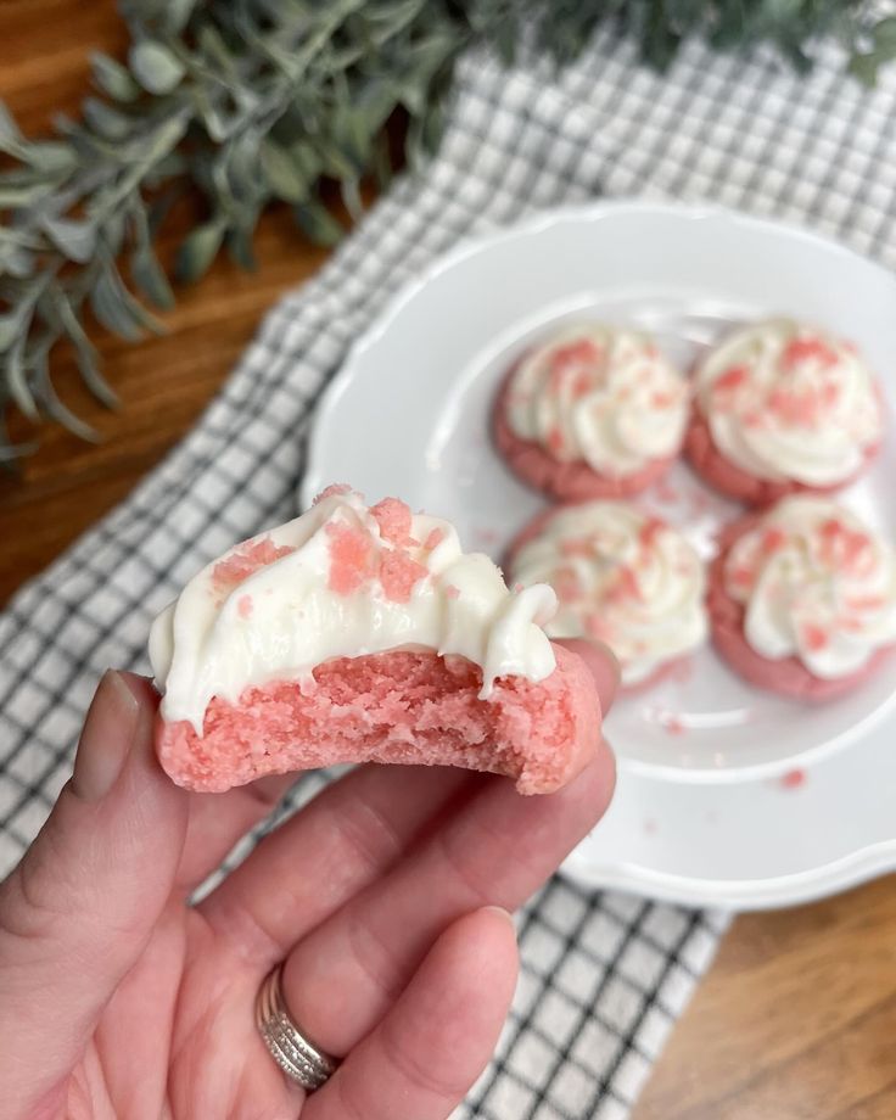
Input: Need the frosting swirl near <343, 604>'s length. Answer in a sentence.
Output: I'd put the frosting swirl near <343, 604> at 5.0 centimeters.
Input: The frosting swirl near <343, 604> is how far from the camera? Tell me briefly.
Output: Around 21.4 centimeters.
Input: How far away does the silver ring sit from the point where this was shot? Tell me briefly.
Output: Around 25.1 centimeters.
